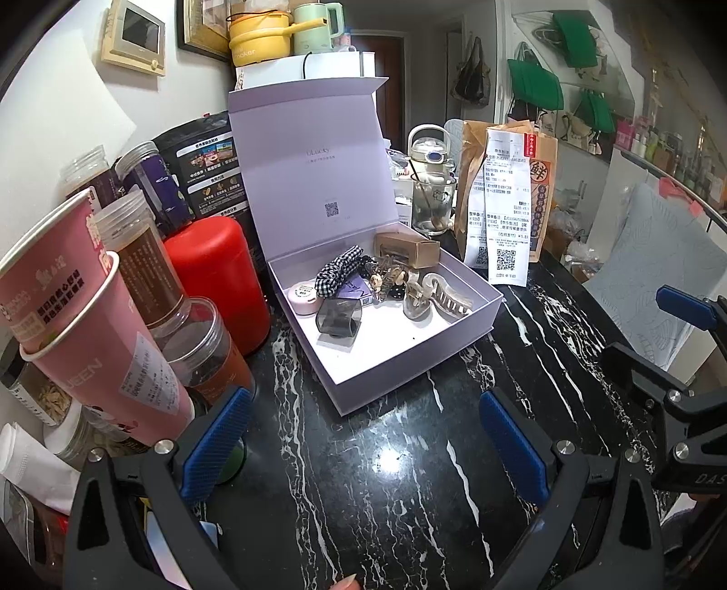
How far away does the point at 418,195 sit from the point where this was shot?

Approx. 505 millimetres

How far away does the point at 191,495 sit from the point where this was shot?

Approx. 54 millimetres

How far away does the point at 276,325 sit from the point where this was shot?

Approx. 359 millimetres

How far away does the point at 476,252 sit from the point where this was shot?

Approx. 401 millimetres

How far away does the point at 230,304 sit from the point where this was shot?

Approx. 268 millimetres

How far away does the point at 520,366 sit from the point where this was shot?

Approx. 294 millimetres

